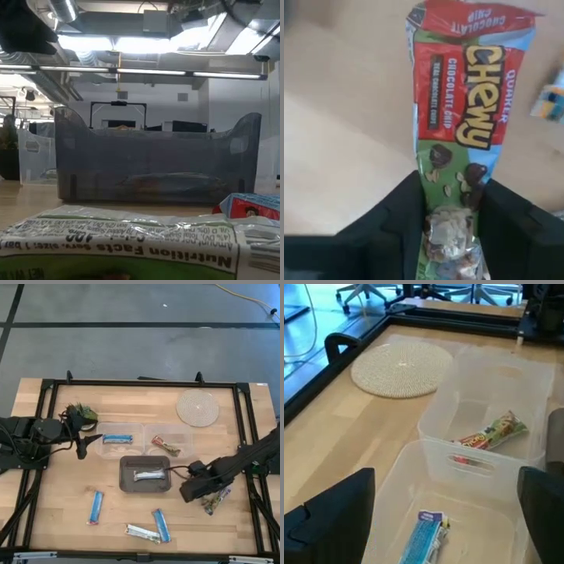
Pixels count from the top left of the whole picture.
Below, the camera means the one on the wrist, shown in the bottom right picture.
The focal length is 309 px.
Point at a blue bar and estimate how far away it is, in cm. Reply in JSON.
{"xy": [418, 548], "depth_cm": 30.9}
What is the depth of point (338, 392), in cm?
56.5
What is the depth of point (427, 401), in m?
0.53
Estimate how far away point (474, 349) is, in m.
0.65
